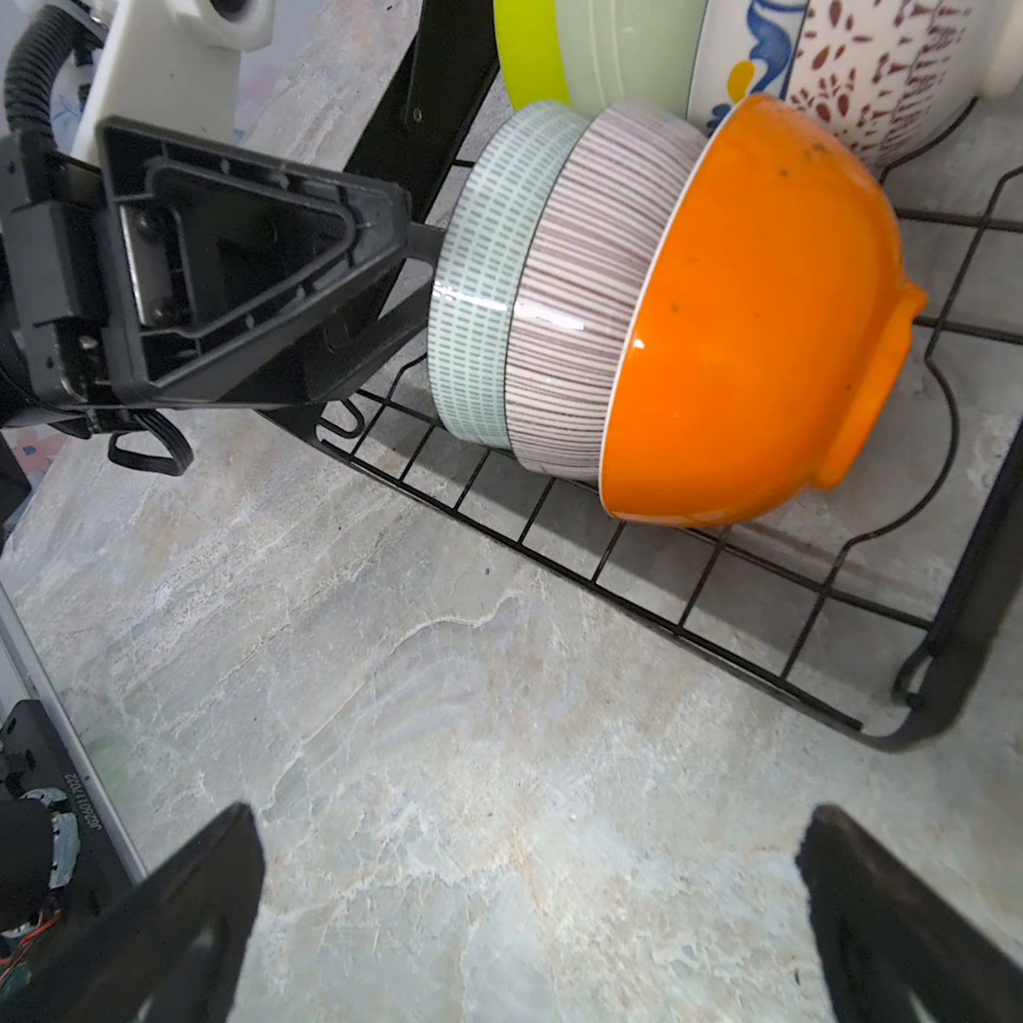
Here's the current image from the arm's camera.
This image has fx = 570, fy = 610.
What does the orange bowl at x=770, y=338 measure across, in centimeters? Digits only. 6.7
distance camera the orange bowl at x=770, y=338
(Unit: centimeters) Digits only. 13.9
